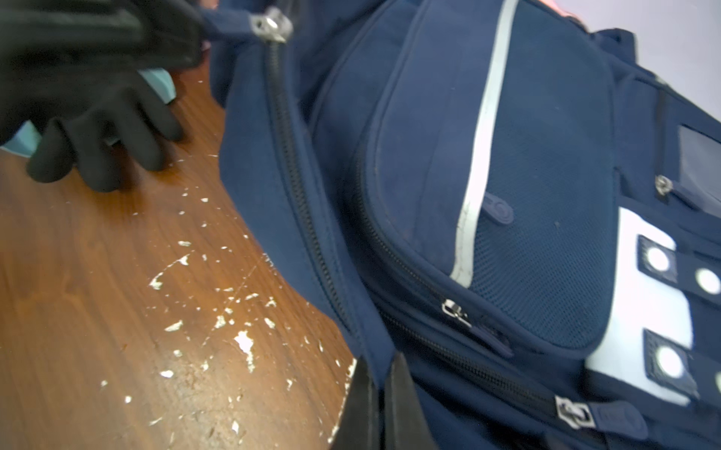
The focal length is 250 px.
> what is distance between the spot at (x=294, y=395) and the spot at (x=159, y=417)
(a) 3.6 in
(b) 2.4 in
a
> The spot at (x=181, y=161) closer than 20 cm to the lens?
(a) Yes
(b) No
b
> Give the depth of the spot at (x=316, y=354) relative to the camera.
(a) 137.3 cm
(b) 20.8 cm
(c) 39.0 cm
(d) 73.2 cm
b
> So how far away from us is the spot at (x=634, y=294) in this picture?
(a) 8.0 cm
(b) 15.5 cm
b
